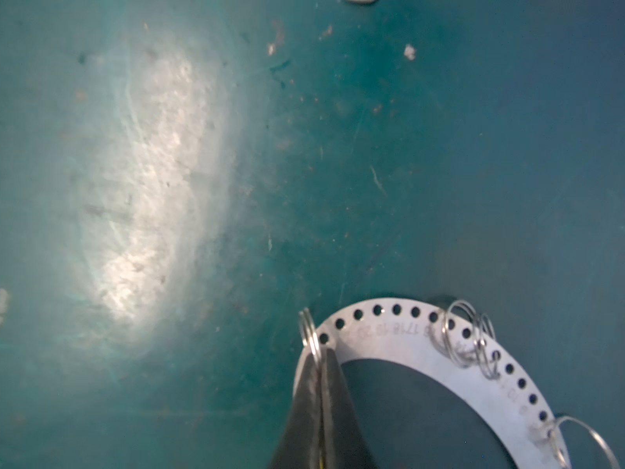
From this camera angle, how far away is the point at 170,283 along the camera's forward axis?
0.104 m

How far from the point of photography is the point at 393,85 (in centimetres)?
11.3

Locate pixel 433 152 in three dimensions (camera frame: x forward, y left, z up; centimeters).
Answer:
(11.5, -5.5, 3.5)

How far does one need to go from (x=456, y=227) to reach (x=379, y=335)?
5.5 cm

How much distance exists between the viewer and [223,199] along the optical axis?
0.106 metres

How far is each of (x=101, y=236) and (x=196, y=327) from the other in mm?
49

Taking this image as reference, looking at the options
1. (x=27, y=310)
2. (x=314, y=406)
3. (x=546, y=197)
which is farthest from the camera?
(x=546, y=197)

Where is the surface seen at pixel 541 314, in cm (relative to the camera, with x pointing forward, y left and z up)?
(12.0, -10.3, -3.3)

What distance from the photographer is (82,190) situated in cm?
10.1

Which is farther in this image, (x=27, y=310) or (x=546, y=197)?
(x=546, y=197)

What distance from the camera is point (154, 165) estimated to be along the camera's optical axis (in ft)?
0.340

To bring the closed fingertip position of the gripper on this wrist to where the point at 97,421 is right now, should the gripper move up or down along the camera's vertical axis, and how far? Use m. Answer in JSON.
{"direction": "down", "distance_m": 0.020}

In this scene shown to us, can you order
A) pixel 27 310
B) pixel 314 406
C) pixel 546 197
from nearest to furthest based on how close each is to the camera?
pixel 314 406 < pixel 27 310 < pixel 546 197

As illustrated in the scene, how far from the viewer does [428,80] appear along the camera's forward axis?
11.5 centimetres

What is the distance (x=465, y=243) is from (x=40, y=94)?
0.601 ft

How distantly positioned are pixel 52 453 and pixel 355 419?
4.41 inches

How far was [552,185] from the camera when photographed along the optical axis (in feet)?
0.397

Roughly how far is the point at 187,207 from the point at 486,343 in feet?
0.444

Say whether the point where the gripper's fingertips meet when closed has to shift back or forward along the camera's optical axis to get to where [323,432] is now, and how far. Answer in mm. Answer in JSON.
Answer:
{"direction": "back", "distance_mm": 30}

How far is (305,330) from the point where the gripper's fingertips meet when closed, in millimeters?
13

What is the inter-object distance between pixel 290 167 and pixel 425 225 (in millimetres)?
63

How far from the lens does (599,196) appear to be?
123 millimetres

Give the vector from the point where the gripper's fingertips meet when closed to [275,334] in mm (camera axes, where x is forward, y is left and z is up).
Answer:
(11, 15, 6)

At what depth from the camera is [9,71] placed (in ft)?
0.323

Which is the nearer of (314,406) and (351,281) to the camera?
(314,406)

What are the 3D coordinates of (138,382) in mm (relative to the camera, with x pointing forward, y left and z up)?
(103, 65, -52)

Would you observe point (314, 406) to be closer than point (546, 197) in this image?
Yes
